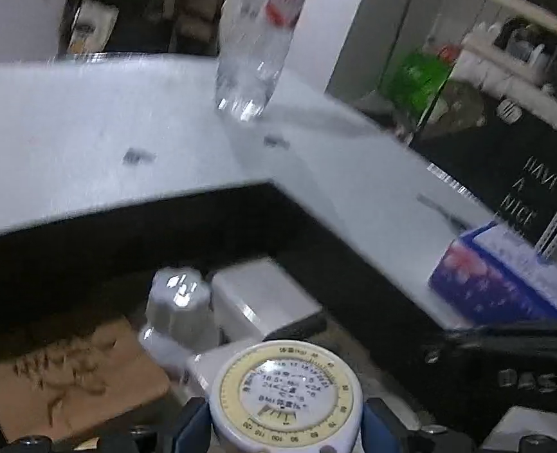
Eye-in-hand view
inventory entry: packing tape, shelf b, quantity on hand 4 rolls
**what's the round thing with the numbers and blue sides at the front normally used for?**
measuring, like around the body

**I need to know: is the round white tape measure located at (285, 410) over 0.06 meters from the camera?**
Yes.

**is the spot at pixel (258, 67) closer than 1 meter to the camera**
Yes.

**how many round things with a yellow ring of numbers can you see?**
there is just one.

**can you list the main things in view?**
round tape measure, black box, brown block, pale block, shiny silvery object, clear cup or bottle, blue and purple box, white table

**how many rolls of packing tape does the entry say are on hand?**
the entry says there are 4 rolls on hand.

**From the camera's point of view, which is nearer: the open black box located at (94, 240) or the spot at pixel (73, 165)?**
The open black box located at (94, 240).

